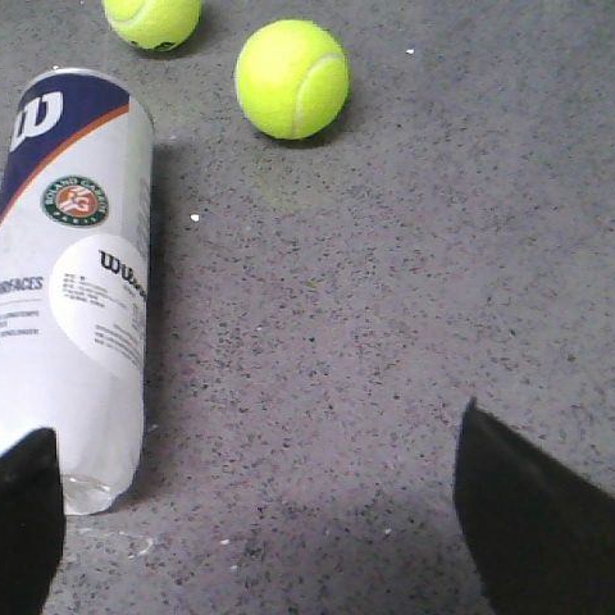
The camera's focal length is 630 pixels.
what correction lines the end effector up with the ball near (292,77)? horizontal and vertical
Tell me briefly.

Adjust 2.0cm right and 6.0cm up.

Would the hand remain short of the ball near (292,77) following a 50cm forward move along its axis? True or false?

false

